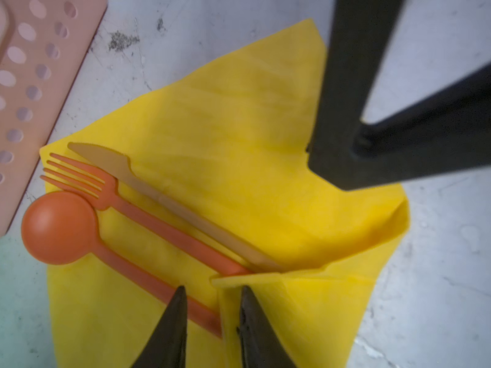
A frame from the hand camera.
If a left-to-right scan line sweeps across the photo, does it pass the gripper after or before the spoon @ <58, 228>?
Answer: after
In a left-right flipped copy of this image, is the gripper to the right or left of the spoon @ <58, 228>?
Answer: left
